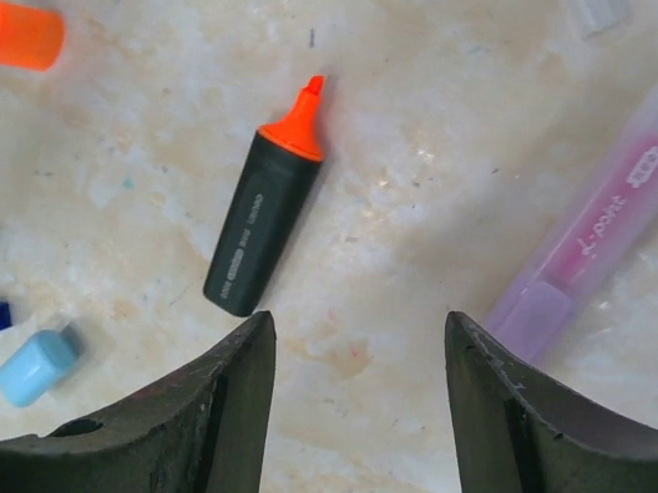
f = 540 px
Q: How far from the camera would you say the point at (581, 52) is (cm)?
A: 16.9 cm
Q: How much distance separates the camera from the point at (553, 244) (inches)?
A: 6.9 in
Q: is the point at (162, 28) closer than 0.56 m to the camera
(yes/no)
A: yes
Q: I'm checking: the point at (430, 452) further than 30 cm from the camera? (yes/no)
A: no
